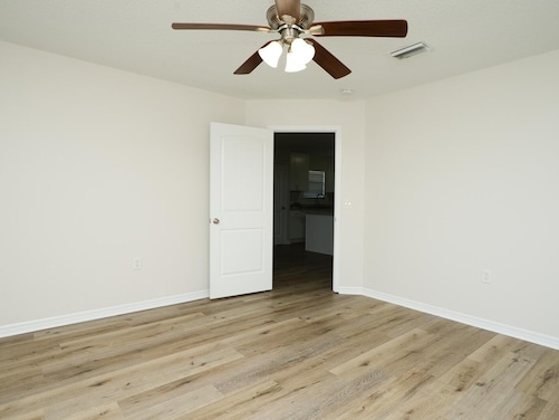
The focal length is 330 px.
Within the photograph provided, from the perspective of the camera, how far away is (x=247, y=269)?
4.13 m

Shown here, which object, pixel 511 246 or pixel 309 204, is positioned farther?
pixel 309 204

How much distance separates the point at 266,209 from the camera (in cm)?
424

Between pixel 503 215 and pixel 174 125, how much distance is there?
344 centimetres

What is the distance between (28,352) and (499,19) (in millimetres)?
4181

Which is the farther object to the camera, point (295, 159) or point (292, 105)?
point (295, 159)

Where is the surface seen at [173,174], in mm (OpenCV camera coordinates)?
(-1183, -394, 3785)

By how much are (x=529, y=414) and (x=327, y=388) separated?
3.72 ft

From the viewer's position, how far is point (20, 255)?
9.64 ft

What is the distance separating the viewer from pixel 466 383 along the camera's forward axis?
7.09ft

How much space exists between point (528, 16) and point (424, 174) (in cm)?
167

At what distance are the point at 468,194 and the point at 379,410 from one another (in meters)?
2.24

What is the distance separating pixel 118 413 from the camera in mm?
1885

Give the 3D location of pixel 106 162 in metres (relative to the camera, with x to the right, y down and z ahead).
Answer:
(-1.70, -0.47, 3.34)

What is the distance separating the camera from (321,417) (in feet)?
6.05

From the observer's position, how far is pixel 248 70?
240cm

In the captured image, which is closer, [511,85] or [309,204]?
[511,85]

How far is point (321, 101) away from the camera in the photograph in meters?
4.18

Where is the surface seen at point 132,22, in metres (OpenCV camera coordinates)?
(-1.07, -1.36, 2.45)

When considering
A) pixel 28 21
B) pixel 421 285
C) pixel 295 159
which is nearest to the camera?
pixel 28 21

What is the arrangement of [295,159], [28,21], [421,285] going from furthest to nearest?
1. [295,159]
2. [421,285]
3. [28,21]

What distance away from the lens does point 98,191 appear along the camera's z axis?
3.31 meters

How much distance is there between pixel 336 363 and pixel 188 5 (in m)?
2.67
